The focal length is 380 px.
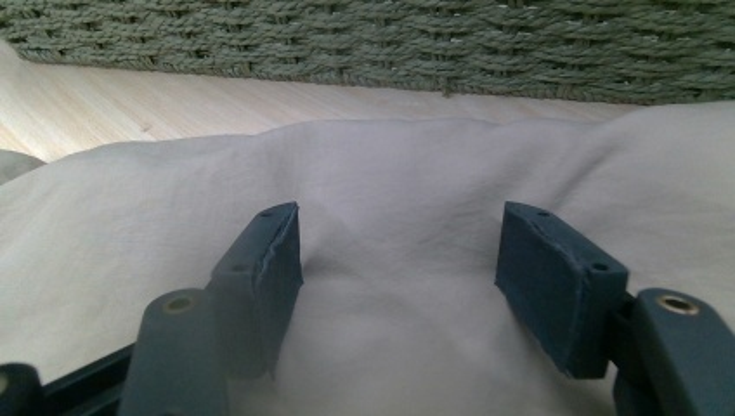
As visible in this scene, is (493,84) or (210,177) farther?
(493,84)

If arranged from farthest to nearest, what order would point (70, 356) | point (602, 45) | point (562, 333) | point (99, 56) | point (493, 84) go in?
point (99, 56), point (493, 84), point (602, 45), point (70, 356), point (562, 333)

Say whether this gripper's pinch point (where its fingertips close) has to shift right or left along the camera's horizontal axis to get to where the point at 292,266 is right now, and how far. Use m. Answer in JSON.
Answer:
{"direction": "left", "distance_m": 0.027}

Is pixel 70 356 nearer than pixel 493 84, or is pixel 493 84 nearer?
pixel 70 356

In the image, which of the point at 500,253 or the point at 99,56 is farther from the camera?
the point at 99,56

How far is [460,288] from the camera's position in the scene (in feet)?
0.311

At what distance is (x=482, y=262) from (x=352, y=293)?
0.115ft

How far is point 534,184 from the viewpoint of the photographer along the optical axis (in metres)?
0.113

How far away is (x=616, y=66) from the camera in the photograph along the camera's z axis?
14.9 centimetres

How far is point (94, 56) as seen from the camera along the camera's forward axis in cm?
20.0

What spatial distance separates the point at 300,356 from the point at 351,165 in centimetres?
6.2

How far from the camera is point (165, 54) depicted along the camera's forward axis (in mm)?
189

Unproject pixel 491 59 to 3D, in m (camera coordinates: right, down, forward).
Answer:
(0.052, -0.061, 0.155)

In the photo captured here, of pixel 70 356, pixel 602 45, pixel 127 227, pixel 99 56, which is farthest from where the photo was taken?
pixel 99 56

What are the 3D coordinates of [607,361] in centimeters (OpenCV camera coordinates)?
(4.6, 2.9, 7.1)

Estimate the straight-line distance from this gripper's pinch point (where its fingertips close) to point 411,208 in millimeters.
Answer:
9

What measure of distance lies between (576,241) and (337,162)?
0.253ft

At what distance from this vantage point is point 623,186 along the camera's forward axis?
4.41 inches

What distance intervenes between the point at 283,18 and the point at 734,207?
167 mm

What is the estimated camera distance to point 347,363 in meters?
0.085

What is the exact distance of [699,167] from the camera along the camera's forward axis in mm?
111

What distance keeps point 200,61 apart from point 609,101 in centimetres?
19.3

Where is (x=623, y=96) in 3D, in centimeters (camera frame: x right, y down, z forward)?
(11.0, -4.8, 16.0)

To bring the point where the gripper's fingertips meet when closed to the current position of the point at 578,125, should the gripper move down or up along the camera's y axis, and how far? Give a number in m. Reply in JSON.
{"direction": "up", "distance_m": 0.035}

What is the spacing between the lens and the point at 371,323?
0.090 m

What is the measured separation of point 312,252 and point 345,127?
0.184 feet

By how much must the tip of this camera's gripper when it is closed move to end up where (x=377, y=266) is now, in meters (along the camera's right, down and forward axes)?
(-0.006, 0.009, -0.014)
